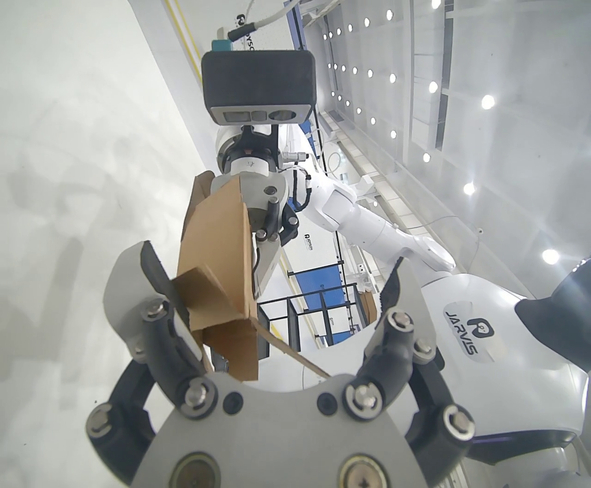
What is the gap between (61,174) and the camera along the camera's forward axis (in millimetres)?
228

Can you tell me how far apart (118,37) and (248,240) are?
0.489 metres

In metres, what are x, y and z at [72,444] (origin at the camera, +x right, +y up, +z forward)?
(-0.193, -0.180, 0.177)

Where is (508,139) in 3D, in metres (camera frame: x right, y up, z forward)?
(3.240, 1.550, 2.917)

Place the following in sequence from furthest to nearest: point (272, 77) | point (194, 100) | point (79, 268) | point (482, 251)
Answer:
point (482, 251) > point (194, 100) > point (79, 268) > point (272, 77)

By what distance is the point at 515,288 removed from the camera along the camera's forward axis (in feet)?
11.067

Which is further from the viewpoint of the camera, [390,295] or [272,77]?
[272,77]

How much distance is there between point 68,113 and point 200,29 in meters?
2.855

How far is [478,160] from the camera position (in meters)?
3.475

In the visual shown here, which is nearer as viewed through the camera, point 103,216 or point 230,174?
point 230,174

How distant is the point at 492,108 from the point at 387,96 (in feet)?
8.510

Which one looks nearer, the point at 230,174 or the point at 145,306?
the point at 145,306

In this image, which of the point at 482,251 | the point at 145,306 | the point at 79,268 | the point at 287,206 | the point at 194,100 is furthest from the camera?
the point at 482,251

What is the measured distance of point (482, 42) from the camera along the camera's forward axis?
8.989 ft

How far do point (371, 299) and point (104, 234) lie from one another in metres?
2.000

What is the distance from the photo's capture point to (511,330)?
0.301 meters

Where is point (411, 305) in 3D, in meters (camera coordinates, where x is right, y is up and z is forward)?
(0.053, -0.024, 0.091)

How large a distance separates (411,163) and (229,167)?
19.619ft

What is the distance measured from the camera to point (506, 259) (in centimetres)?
345.8

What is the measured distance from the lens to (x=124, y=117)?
33.9 cm

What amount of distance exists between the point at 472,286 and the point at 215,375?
1.576 feet

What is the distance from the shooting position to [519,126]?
106.81 inches

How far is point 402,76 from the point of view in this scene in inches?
170.91
